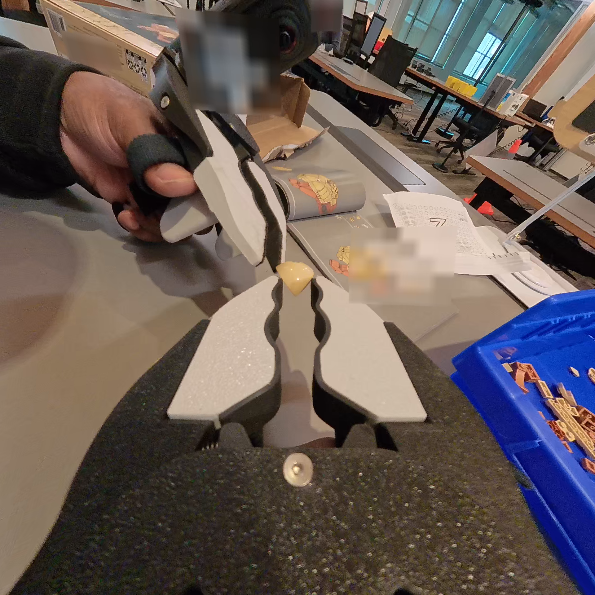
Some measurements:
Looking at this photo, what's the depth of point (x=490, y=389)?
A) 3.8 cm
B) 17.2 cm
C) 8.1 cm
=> B
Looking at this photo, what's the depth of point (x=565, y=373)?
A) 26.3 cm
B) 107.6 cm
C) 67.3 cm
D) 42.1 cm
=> A
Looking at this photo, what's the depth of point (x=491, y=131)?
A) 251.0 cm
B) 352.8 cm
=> B
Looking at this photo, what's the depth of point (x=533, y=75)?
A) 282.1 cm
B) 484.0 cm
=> B
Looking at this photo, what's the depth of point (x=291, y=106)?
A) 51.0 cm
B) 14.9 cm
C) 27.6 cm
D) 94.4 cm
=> A
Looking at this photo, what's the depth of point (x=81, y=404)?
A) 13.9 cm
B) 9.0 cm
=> A
